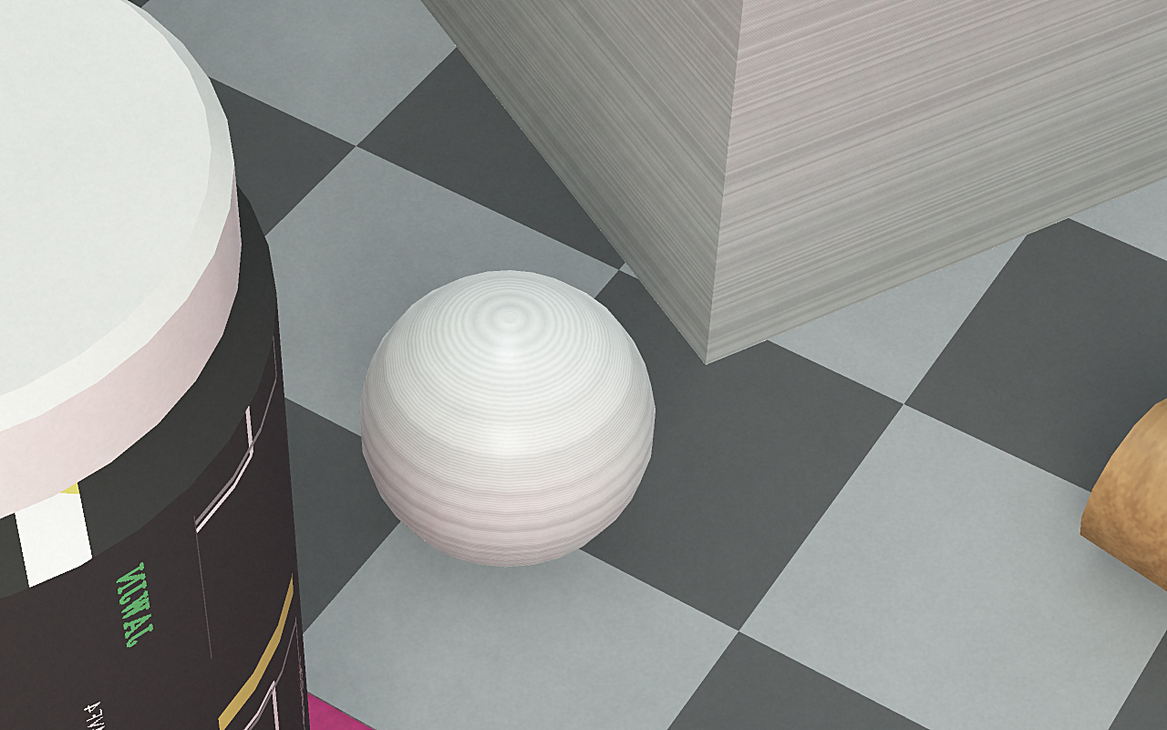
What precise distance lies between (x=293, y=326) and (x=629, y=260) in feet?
0.184

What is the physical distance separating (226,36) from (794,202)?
0.121 meters

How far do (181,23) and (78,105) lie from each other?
223 millimetres

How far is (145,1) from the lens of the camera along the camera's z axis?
0.471 metres

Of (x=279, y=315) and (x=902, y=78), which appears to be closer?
(x=902, y=78)

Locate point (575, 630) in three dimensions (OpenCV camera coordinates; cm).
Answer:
(-0.1, 3.9, 38.2)

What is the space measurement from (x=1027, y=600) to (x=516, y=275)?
9.0 centimetres

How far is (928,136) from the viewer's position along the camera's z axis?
0.406 metres

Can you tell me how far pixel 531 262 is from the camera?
431 mm

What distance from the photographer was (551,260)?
1.416 ft

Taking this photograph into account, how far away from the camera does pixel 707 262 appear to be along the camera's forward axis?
40.3cm

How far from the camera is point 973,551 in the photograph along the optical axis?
39.4 cm

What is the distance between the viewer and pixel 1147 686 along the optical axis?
379mm

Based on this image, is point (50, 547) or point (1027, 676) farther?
point (1027, 676)

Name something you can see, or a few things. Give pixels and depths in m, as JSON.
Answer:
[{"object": "ball", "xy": [507, 418], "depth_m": 0.359}]

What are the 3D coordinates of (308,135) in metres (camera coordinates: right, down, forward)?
(-0.047, -0.039, 0.449)

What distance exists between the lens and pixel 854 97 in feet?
1.277

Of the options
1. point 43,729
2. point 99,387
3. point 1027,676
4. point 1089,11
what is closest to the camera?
point 99,387
